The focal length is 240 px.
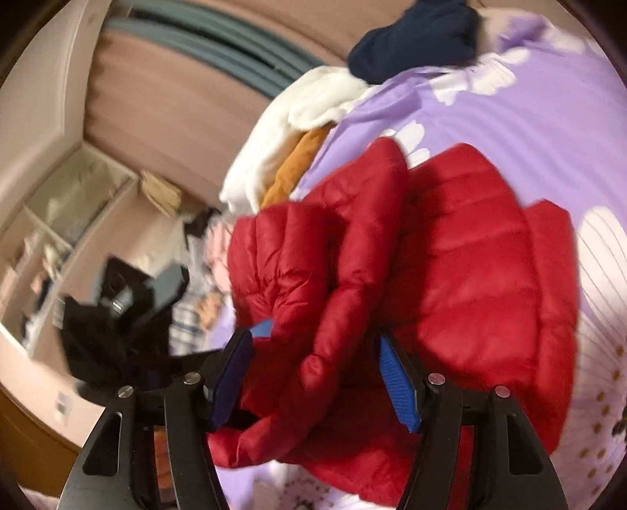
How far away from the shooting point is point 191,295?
104.5 cm

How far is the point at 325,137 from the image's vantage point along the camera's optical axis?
448 millimetres

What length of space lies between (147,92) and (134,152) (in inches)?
18.88

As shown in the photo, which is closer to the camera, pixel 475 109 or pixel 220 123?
pixel 475 109

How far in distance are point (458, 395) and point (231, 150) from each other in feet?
4.93

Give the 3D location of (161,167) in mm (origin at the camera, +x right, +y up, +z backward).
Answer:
(-1045, 712, -1321)

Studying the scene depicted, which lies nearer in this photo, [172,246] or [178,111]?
[178,111]

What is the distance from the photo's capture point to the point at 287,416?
0.09 meters

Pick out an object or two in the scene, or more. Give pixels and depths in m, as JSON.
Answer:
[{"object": "red jacket", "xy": [333, 314], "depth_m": 0.111}, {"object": "white fleece", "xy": [297, 117], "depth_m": 0.472}]

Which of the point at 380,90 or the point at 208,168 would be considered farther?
the point at 208,168

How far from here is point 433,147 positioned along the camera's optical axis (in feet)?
0.84

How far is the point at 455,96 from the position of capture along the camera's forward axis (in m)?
0.24

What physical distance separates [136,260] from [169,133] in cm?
84.9

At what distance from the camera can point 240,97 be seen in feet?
3.21

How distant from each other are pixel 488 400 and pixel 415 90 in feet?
1.45

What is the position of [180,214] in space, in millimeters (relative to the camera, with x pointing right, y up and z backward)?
(-1002, 423, -1596)

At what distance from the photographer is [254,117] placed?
1076mm

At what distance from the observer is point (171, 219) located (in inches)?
60.63
